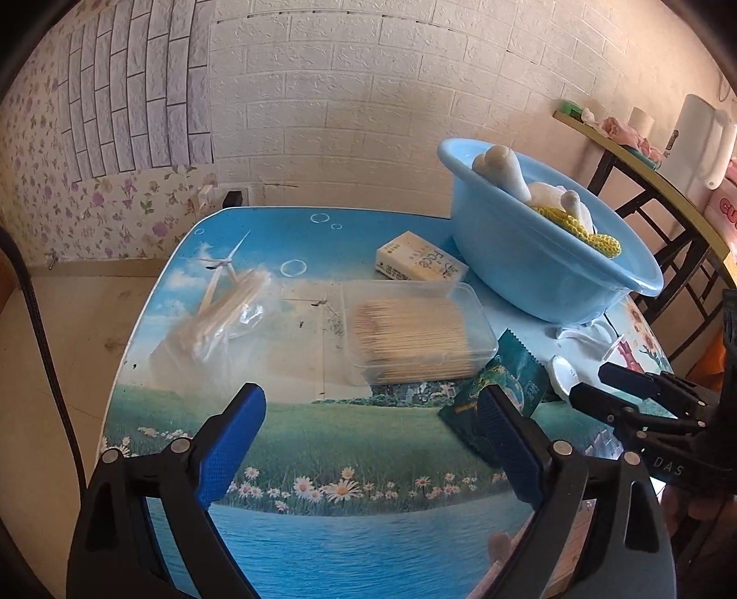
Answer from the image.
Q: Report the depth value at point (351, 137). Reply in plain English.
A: Seen from the camera, point (351, 137) lies at a depth of 594 mm.
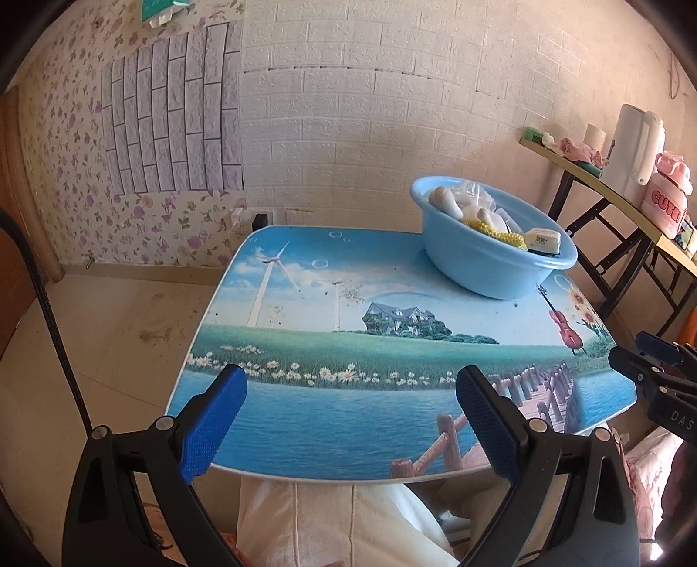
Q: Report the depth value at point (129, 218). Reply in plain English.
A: Seen from the camera, point (129, 218) lies at a depth of 833 mm.
